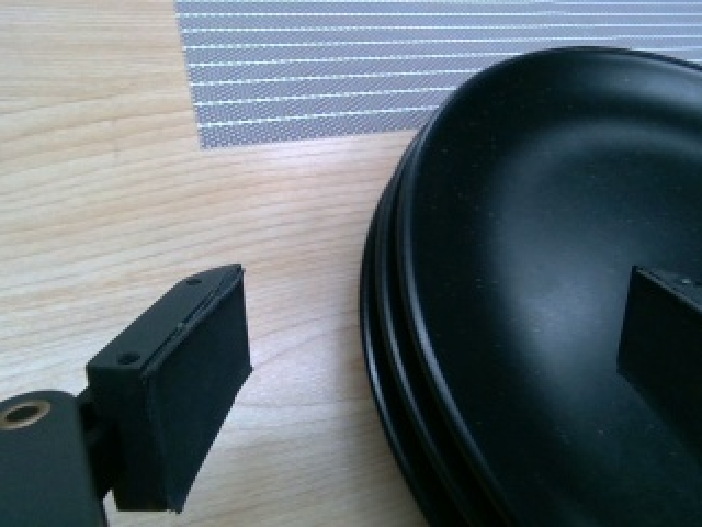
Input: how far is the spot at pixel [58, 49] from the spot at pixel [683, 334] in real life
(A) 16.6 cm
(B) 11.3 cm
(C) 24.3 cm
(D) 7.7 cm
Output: (C) 24.3 cm
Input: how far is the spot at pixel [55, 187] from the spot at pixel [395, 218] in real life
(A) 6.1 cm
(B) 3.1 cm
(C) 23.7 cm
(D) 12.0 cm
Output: (D) 12.0 cm
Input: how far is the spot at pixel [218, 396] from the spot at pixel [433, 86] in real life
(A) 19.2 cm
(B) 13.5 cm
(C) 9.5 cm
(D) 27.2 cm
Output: (A) 19.2 cm
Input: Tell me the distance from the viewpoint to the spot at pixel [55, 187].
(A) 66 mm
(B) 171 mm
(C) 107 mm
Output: (B) 171 mm
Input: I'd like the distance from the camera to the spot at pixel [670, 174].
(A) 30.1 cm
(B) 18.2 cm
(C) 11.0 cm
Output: (B) 18.2 cm
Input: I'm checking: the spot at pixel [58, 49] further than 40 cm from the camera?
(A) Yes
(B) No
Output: (B) No
